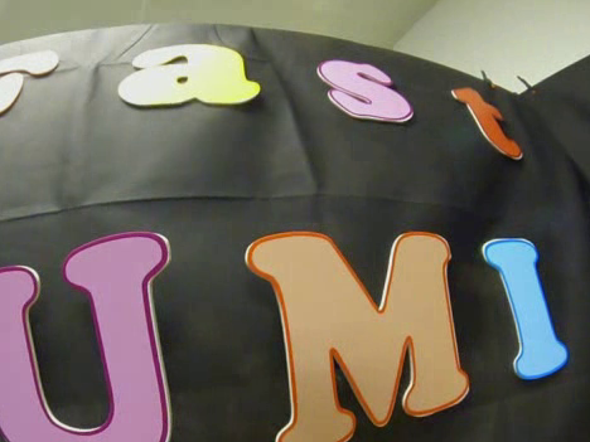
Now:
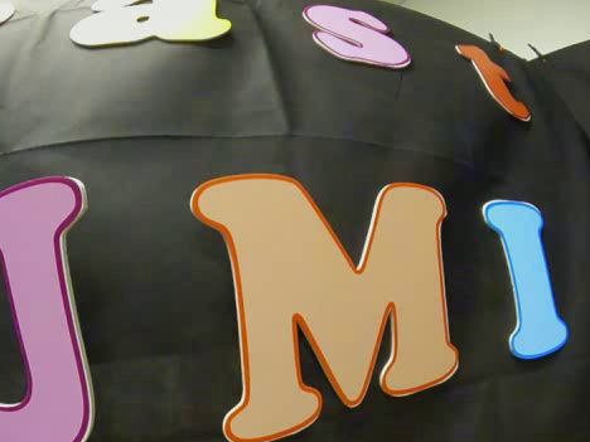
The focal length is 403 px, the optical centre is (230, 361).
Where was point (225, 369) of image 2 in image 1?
[275, 396]
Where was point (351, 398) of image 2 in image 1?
[379, 419]
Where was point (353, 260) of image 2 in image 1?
[376, 301]
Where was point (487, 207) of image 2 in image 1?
[486, 246]
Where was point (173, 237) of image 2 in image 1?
[230, 285]
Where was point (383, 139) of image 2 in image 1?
[395, 193]
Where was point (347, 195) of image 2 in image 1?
[367, 246]
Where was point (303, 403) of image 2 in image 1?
[340, 423]
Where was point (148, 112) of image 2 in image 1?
[199, 175]
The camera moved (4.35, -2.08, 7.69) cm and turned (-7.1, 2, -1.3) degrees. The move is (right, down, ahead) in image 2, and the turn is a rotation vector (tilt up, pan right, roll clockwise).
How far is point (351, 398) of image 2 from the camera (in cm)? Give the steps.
Same point in image 1: (379, 419)
Lens distortion: too large to triangulate
Depth by eye ≈ 44.4 cm
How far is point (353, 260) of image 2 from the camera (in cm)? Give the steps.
Same point in image 1: (376, 301)
Lens distortion: too large to triangulate
Depth by eye ≈ 42.2 cm
